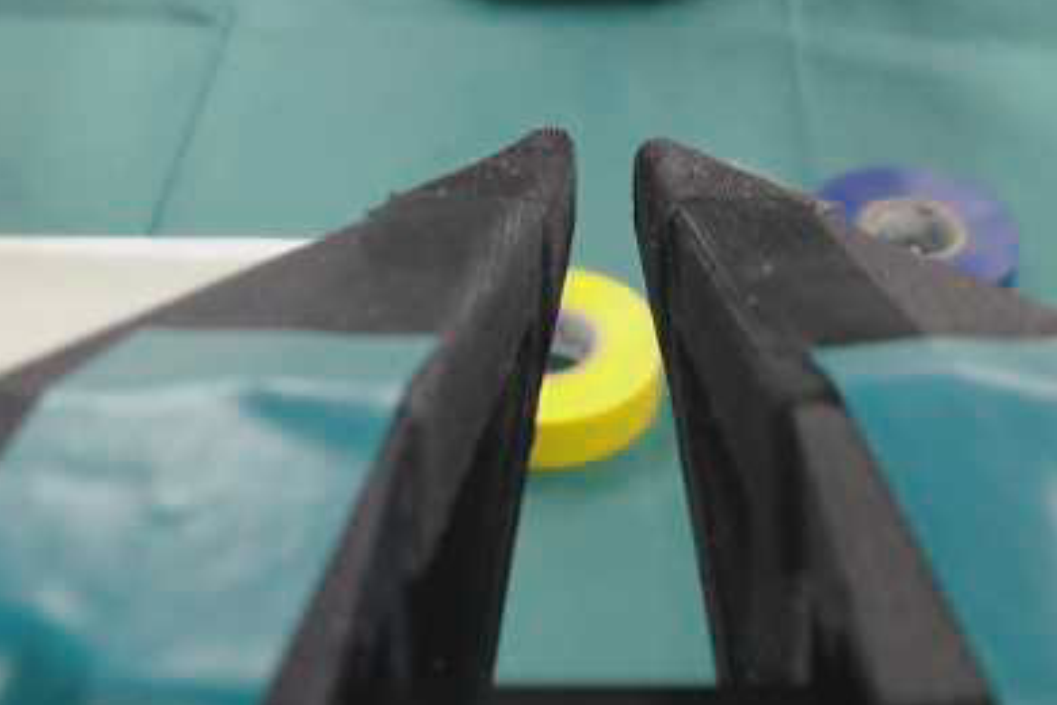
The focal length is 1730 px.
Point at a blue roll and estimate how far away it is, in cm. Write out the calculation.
Location: (944, 220)
Opposite edges: (840, 176), (1018, 249)
Size in pixels = sqrt((1018 - 840)^2 + (249 - 176)^2) = 192 px
Real size: about 7.0 cm
Depth = focal length * real size / size in pixels = 1730 * 7.0 / 192 = 63.1 cm
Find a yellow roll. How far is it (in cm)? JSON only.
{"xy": [600, 397], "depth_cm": 52.2}
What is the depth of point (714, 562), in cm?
13.3
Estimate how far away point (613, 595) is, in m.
0.475
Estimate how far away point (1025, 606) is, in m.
0.074
